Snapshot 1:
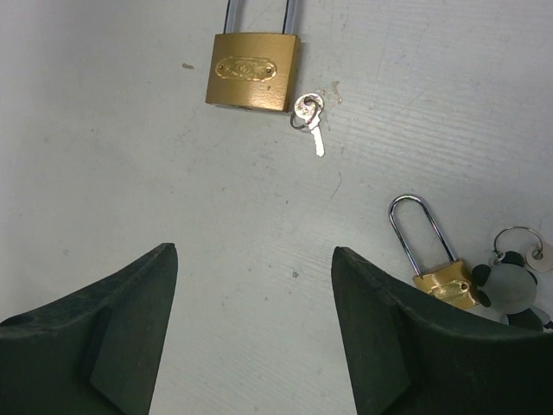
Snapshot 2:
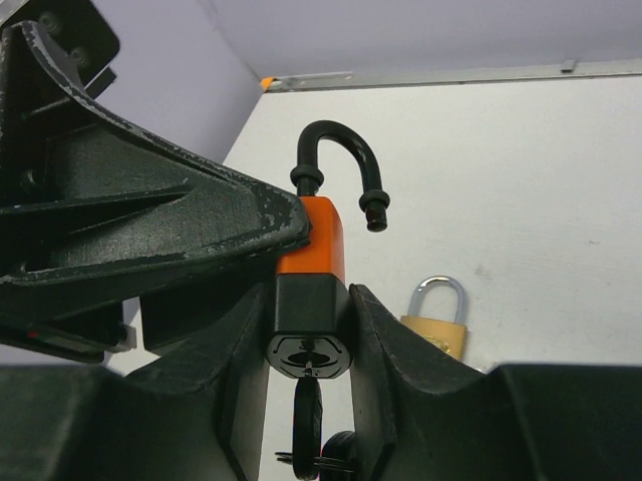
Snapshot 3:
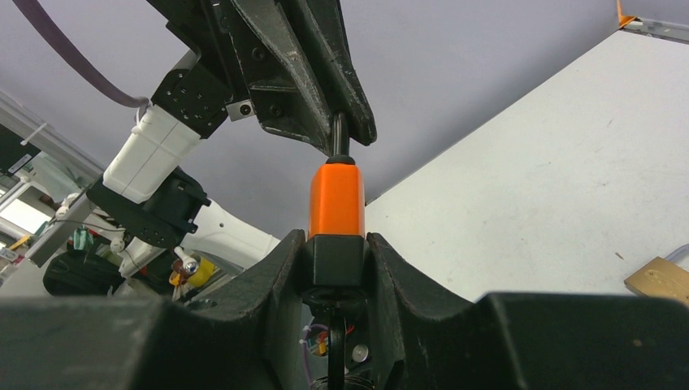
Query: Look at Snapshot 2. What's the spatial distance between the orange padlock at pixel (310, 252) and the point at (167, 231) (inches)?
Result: 1.5 inches
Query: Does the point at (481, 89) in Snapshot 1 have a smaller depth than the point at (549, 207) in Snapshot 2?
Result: yep
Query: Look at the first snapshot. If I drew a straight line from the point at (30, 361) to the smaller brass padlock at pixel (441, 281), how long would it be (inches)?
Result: 8.4 inches
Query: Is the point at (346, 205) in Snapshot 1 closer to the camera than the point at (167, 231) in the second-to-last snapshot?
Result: nope
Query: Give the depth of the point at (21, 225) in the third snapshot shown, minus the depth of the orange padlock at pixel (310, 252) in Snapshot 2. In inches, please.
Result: 91.2 inches
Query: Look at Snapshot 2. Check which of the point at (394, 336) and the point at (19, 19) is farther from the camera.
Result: the point at (19, 19)
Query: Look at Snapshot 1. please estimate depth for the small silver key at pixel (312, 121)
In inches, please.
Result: 10.0 inches
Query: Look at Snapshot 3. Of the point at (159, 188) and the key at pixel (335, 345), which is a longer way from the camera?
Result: the point at (159, 188)
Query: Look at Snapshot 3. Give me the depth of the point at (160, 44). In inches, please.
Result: 22.9 inches
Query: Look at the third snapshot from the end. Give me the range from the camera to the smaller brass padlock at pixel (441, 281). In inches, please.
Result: 8.6 inches
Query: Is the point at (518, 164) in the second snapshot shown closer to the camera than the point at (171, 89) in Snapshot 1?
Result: nope
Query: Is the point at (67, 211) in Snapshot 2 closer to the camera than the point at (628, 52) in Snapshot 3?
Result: yep
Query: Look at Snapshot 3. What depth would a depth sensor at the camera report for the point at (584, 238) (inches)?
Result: 19.7 inches
